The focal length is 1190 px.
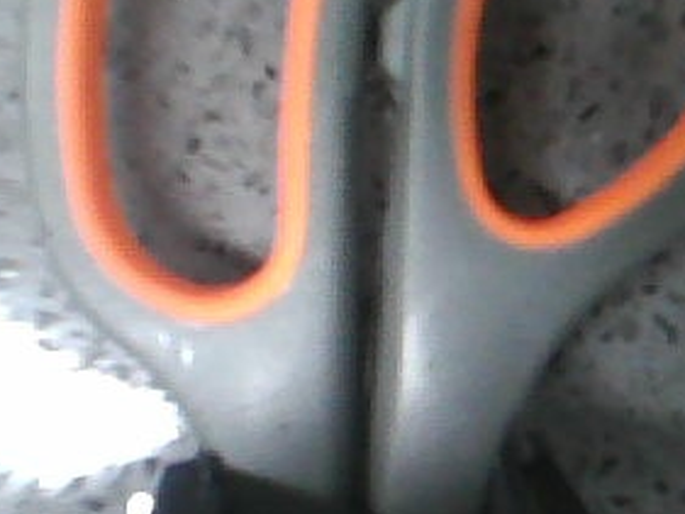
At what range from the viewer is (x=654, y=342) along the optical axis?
136 millimetres

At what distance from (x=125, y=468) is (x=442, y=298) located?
0.141 ft

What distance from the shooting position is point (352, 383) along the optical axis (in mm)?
118

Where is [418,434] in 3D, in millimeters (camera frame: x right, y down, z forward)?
(7, 17, 117)

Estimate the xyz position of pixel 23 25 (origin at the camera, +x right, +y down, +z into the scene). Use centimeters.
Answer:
(-3.6, -2.6, 13.3)

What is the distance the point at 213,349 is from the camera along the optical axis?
11.7 centimetres

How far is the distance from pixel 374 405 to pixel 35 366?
0.040 metres

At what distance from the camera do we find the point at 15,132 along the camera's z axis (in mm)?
134

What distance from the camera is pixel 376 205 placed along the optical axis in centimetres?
12.8

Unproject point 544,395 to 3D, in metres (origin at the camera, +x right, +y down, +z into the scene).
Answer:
(0.023, 0.016, 0.136)

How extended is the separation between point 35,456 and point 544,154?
0.066 m

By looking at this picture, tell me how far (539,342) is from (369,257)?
0.067ft

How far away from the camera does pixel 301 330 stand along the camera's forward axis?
11.7 centimetres

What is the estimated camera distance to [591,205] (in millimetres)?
124

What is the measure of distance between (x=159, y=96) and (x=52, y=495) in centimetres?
4.7

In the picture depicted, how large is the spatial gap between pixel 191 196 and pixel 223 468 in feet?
0.104

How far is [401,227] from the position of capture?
0.391 ft

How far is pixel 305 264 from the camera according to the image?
0.118m
